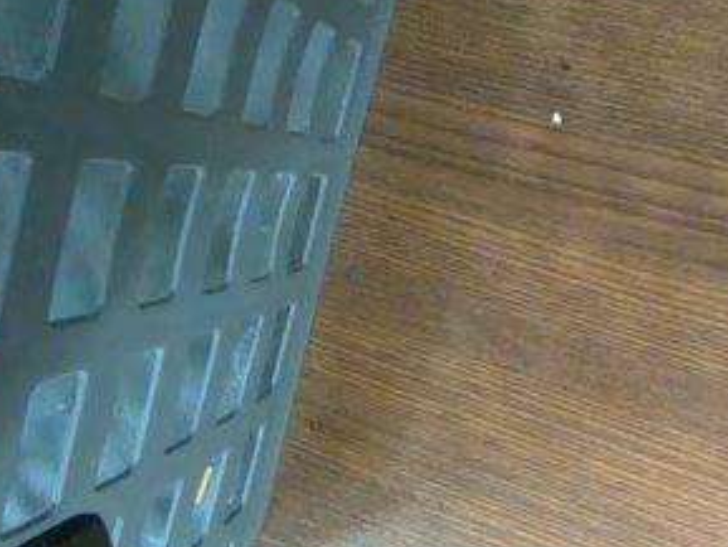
[request] Camera-to-spot at pixel column 477, row 298 range? I need it in cm. Number only.
[reply] 26.6
[request] Depth of the spot at pixel column 102, row 422 from the viewer? I need it in cm. Number only.
[reply] 16.4
[request] What depth would a depth sensor at the camera report for the spot at pixel column 127, row 515? I need it in cm. Number only.
[reply] 18.3
[request] Out of the spot at pixel column 505, row 265 and the spot at pixel column 268, row 26, which is closer in?
[reply] spot at pixel column 268, row 26
[request] Could you work out the distance between the spot at pixel column 268, row 26 and the spot at pixel column 102, row 422? I need it in cm. Number only.
[reply] 8.6
[request] Between the spot at pixel column 127, row 515 and the spot at pixel column 477, row 298, how far is it? I need it in cm. Number only.
[reply] 12.7
[request] Tell me the distance from the viewpoint to the spot at pixel column 696, row 64. I need it in cm. Number only.
[reply] 23.4
